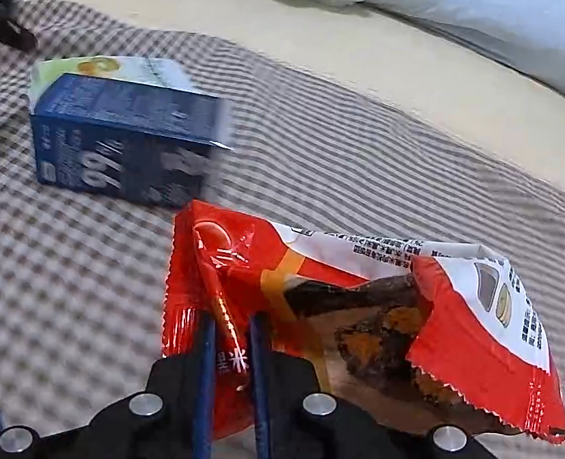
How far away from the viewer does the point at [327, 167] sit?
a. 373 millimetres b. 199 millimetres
a
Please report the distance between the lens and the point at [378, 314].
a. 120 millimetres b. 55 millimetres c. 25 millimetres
a
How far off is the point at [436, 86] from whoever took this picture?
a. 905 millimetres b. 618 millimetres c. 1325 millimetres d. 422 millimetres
b
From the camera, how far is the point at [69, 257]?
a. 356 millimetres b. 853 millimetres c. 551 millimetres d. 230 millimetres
d
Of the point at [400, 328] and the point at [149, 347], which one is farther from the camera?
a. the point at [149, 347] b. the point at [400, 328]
a
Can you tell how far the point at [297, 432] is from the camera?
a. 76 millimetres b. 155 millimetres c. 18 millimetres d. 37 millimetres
a
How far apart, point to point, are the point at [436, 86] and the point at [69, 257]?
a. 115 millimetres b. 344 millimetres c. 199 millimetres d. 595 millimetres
d
